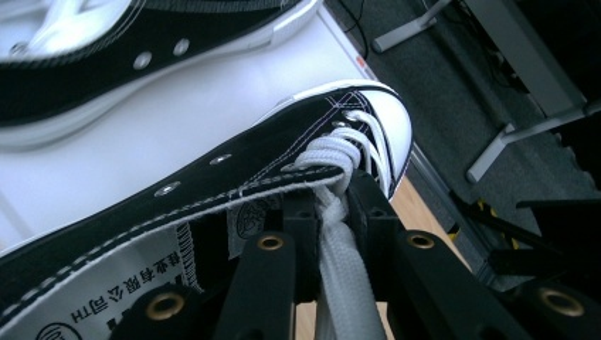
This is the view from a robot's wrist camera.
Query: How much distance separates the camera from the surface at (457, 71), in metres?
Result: 1.69
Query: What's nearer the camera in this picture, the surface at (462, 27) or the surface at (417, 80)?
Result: surface at (417, 80)
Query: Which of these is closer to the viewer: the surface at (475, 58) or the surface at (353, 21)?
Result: surface at (353, 21)
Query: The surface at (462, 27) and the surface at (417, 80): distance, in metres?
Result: 0.61
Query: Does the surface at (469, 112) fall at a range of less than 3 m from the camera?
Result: Yes.
